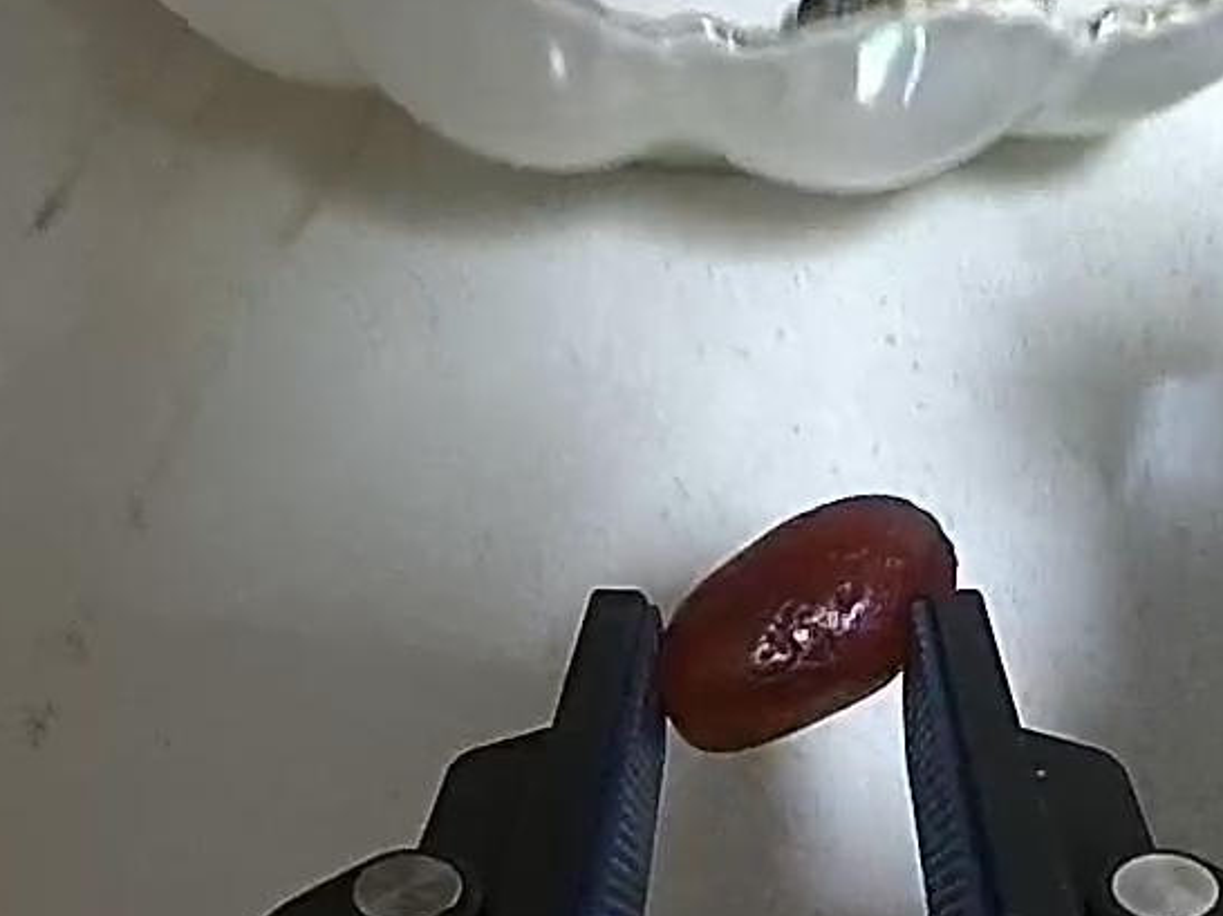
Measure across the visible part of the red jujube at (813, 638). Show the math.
Actual size ≈ 1.8 cm
Edges: (755, 540), (854, 705)
Apparent size = √((854 - 755)² + (705 - 540)²) = 192 px
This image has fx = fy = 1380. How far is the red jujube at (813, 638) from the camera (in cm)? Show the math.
Depth = focal length × actual size / apparent size = 1380 × 1.8 / 192 = 12.9 cm
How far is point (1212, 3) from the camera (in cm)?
18.6
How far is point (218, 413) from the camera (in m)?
0.198
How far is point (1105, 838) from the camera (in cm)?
8.3
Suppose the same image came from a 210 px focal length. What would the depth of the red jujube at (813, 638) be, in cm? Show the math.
Depth = focal length × actual size / apparent size = 210 × 1.8 / 192 = 2.0 cm
